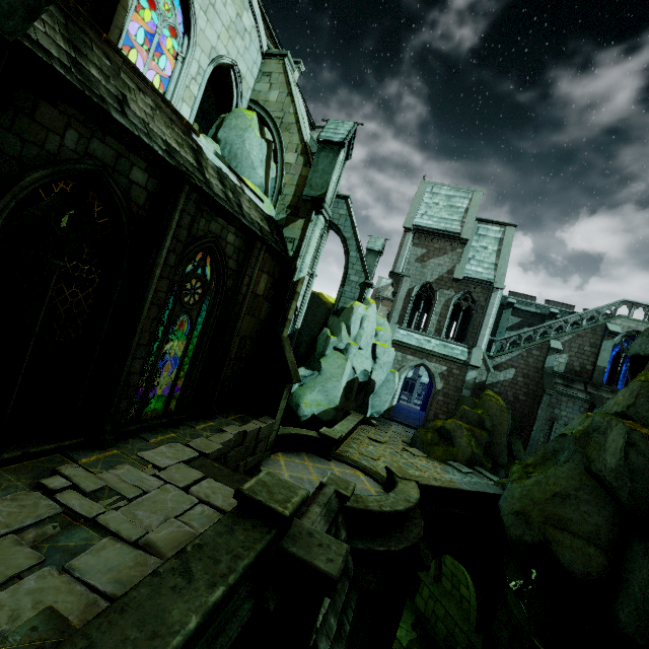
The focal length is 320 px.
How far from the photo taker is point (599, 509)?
10.2 metres

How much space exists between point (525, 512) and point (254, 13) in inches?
828

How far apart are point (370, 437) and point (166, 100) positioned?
17581 mm

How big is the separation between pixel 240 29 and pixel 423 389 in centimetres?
4606

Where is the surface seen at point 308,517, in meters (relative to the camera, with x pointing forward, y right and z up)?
(7.05, -0.34, -4.20)

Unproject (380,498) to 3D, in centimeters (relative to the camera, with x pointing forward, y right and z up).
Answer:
(973, 169, -522)

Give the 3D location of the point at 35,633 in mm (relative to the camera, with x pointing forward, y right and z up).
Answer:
(3047, -2709, -2899)

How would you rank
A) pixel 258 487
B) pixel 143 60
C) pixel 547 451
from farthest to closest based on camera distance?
pixel 143 60
pixel 547 451
pixel 258 487

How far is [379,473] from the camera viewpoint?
13859 mm

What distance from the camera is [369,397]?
23375mm

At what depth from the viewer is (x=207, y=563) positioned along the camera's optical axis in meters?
3.57

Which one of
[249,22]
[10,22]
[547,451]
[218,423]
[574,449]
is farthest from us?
[547,451]

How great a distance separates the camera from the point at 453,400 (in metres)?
25.1

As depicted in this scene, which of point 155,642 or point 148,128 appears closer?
point 155,642

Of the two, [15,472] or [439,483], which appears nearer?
[15,472]

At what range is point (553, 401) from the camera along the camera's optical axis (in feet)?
77.7

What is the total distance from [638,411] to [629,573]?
4525 millimetres

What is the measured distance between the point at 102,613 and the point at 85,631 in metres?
0.18

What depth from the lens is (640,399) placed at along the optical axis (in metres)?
10.2

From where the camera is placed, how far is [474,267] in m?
26.7

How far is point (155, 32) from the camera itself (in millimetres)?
9570

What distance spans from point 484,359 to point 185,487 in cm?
2467

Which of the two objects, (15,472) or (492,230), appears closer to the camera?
(15,472)
